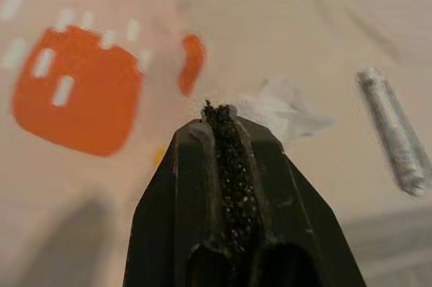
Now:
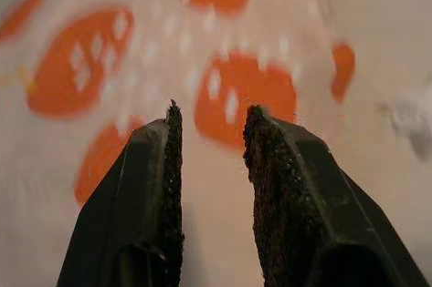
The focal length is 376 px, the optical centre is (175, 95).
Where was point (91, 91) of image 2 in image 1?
out of view
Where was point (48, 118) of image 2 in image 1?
out of view
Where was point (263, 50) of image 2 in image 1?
[109, 30]
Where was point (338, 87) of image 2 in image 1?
[185, 81]
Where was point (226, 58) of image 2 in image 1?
[62, 34]
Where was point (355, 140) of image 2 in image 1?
hidden
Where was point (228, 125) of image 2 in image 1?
[57, 113]
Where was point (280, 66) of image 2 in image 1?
[127, 51]
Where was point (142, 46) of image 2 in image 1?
out of view
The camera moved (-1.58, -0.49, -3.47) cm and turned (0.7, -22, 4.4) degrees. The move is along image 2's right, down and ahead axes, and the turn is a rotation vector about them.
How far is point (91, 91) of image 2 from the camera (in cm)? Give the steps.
Same point in image 1: out of view, so can't triangulate
Depth by eye ≈ 23.8 cm
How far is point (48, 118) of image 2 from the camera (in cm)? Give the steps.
Same point in image 1: out of view, so can't triangulate
Depth by eye ≈ 23.8 cm
